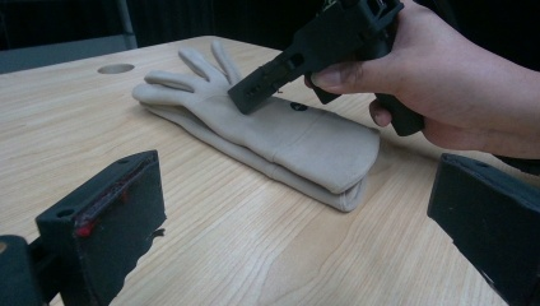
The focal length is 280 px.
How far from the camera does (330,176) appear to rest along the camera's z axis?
18.3 cm

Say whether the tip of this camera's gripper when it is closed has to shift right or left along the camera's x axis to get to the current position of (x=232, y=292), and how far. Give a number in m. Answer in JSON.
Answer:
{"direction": "left", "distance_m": 0.028}

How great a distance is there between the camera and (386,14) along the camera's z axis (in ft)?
0.552

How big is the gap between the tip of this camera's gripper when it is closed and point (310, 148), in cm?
9.1

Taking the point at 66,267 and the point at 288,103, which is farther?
the point at 288,103

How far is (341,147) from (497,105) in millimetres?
96

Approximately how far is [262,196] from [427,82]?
0.130 meters

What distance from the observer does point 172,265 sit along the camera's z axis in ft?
0.476

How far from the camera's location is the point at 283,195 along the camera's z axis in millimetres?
193

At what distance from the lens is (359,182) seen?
0.198 m

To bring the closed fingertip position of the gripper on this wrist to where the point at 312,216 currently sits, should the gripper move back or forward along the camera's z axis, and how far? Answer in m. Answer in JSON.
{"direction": "forward", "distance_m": 0.064}

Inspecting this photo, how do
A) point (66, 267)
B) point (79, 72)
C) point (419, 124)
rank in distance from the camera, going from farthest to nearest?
point (79, 72) > point (419, 124) > point (66, 267)

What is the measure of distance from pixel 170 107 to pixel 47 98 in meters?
0.163

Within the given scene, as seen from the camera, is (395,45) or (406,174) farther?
(406,174)

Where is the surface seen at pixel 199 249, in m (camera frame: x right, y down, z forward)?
(-0.040, 0.054, 0.154)

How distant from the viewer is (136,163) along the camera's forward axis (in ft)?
0.257

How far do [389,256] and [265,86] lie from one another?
5.49 inches

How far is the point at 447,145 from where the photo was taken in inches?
7.86

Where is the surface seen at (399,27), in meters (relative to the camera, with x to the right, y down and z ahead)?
(0.088, -0.086, 0.188)

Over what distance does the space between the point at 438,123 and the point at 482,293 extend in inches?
4.26

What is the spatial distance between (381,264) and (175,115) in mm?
218

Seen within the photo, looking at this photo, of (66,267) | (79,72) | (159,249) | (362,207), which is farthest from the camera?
(79,72)

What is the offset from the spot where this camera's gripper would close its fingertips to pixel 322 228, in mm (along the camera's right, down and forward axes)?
(23, 39, 56)

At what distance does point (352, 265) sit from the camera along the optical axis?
148 mm

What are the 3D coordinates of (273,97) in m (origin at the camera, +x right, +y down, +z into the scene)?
(0.003, -0.049, 0.242)

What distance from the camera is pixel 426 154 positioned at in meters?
0.240

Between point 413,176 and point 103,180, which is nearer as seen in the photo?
point 103,180
